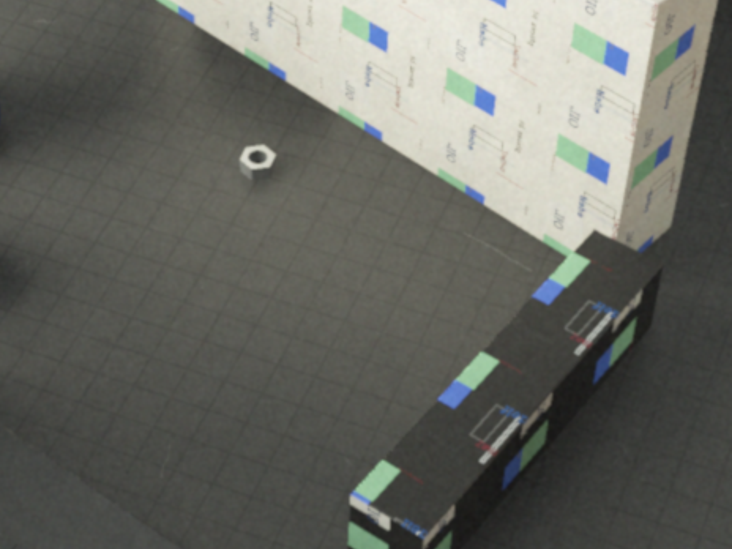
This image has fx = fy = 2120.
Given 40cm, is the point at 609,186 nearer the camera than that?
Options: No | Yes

No

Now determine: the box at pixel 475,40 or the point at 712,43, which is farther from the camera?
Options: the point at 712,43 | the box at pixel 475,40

the point at 712,43

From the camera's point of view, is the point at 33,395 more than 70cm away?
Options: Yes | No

Yes

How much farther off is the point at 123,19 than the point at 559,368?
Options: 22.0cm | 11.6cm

22.0cm

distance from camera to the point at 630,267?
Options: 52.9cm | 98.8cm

98.8cm

